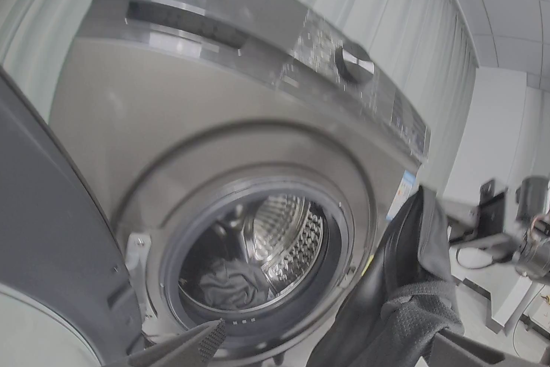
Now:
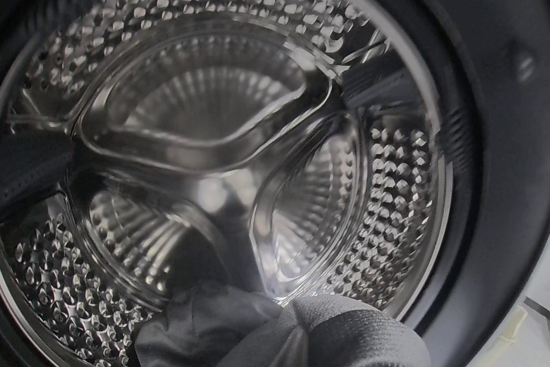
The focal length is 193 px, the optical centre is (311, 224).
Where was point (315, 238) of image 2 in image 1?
[276, 233]
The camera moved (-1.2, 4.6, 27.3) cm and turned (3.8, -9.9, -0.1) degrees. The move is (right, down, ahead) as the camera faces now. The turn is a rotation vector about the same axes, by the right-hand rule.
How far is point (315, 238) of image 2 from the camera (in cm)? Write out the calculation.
Match in image 1: (276, 233)
Lens distortion: small
Without the rotation = (276, 233) rotated by (-3.8, 9.9, 0.1) degrees = (310, 246)
Shift in y = 246 − 238 = 8 px, too small to triangulate
Estimated depth ≈ 37.9 cm
